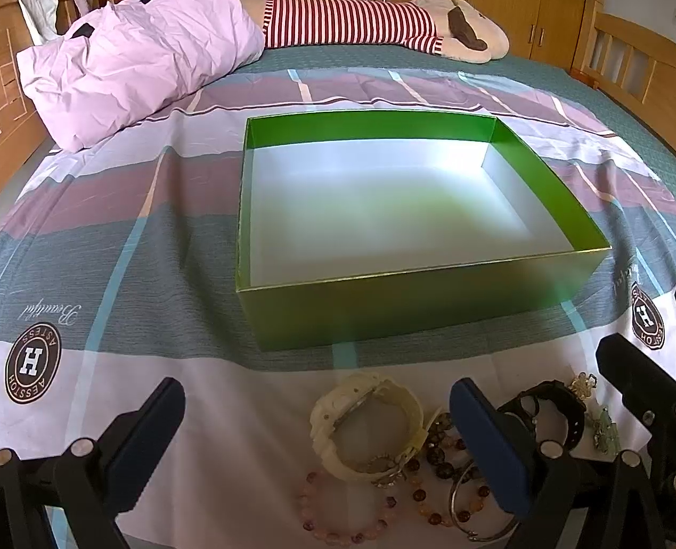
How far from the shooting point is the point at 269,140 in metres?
0.301

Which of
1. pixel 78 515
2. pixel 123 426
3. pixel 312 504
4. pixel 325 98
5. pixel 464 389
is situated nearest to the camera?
pixel 78 515

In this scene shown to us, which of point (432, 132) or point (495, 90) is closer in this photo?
point (432, 132)

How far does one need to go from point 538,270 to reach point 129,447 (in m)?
0.233

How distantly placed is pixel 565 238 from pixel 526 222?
0.202ft

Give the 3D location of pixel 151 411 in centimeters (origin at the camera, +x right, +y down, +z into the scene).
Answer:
(-5.3, 3.9, 7.6)

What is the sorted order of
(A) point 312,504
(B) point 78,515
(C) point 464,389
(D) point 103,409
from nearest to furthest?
(B) point 78,515
(C) point 464,389
(A) point 312,504
(D) point 103,409

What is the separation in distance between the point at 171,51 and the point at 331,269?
526 mm

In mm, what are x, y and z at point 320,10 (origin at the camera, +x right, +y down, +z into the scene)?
(-34, -764, 720)

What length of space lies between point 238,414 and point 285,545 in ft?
0.288

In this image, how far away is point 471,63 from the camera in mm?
763

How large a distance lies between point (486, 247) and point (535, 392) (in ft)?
0.464

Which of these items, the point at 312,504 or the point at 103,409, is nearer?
the point at 312,504

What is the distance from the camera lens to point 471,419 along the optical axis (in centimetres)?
8.7

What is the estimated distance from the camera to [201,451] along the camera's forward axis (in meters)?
0.166

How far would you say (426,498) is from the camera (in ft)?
0.509

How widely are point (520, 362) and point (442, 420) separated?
3.18 inches

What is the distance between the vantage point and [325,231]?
28.6 centimetres

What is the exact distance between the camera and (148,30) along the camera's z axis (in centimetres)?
40.0

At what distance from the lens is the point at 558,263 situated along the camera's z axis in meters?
0.190

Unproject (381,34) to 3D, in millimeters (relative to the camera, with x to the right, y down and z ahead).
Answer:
(141, -714, 777)

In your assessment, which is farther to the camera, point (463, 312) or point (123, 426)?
point (463, 312)

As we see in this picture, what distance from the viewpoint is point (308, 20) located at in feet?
2.378
